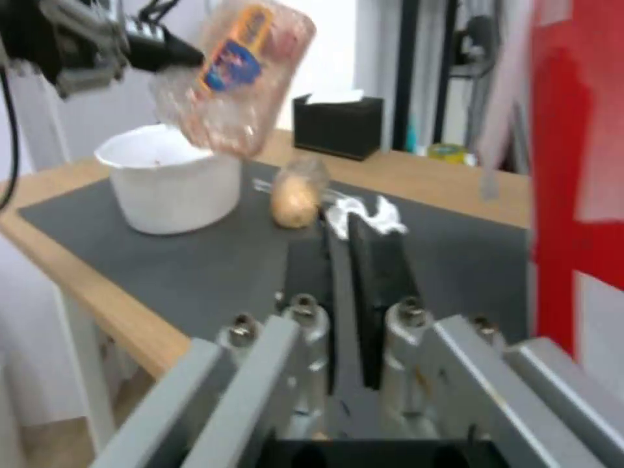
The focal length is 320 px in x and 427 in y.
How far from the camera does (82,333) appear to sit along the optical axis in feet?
3.334

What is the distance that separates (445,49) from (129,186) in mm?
1269

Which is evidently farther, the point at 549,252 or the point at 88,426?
the point at 88,426

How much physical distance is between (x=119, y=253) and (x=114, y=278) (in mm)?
47

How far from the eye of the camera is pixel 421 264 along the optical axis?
0.416m

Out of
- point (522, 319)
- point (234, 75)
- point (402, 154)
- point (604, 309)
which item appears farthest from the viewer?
point (402, 154)

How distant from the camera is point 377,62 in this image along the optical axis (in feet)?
3.141

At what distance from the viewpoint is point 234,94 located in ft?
0.920

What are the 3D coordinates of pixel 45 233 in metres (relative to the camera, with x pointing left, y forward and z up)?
(0.416, 0.484, -0.002)

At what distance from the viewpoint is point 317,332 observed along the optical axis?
0.288 ft

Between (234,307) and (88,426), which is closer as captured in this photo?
(234,307)

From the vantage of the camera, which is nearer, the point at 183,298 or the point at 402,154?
the point at 183,298

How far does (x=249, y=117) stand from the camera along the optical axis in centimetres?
27.6

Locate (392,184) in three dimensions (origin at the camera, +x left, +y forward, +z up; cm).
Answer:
(-15.8, 62.8, 7.1)

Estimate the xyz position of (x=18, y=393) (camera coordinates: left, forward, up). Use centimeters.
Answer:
(95.3, 101.2, -39.2)

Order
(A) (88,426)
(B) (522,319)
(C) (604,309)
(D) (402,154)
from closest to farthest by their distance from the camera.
(C) (604,309) < (B) (522,319) < (D) (402,154) < (A) (88,426)

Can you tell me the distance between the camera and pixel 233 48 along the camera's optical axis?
297 mm

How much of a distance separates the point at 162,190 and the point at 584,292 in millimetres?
453

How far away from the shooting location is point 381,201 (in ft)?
1.595

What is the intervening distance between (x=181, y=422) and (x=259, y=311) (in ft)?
0.977

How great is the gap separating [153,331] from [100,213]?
11.26 inches

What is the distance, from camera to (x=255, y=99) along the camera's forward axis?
11.12 inches

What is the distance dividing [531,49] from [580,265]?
0.102 metres
